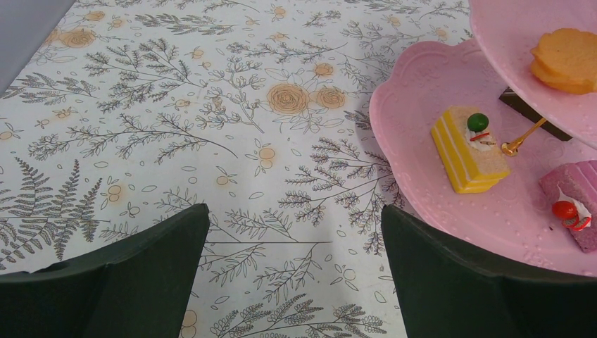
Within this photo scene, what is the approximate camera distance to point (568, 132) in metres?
0.135

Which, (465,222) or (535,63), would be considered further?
(465,222)

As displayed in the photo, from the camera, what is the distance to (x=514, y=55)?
17.4cm

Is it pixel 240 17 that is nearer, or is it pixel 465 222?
pixel 465 222

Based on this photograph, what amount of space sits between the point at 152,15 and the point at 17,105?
15.9 cm

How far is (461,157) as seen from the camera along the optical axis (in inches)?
9.11

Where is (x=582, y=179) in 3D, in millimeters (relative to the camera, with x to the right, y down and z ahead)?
(215, 5, 227)

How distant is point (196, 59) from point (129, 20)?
0.319ft

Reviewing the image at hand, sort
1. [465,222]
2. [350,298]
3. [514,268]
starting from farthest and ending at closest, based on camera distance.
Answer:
[465,222] > [350,298] > [514,268]

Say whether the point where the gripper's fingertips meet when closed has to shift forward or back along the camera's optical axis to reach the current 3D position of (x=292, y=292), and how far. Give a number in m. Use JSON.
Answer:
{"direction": "forward", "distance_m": 0.048}

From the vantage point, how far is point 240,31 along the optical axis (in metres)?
0.329

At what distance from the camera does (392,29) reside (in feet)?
1.165

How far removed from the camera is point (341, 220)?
0.226 metres

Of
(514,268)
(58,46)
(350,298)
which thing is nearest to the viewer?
(514,268)

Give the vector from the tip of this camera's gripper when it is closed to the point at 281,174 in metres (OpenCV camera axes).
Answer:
(-0.013, -0.017, 0.092)

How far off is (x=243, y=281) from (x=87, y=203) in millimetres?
127

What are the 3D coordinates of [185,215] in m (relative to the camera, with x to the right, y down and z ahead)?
(-0.047, 0.018, 0.125)

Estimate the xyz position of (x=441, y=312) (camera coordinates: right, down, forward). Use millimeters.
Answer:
(42, 41, 89)

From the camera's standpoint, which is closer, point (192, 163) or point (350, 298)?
point (350, 298)

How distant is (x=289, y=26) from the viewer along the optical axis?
0.341m

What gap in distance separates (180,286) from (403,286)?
0.286 feet

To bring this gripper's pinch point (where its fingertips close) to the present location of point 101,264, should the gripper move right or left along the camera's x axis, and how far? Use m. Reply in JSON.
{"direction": "left", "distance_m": 0.048}

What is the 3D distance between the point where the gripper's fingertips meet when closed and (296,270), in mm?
73

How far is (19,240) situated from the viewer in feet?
0.653

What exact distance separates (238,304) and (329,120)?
168 millimetres

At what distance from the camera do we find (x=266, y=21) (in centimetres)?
34.2

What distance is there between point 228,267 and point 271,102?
15.1 centimetres
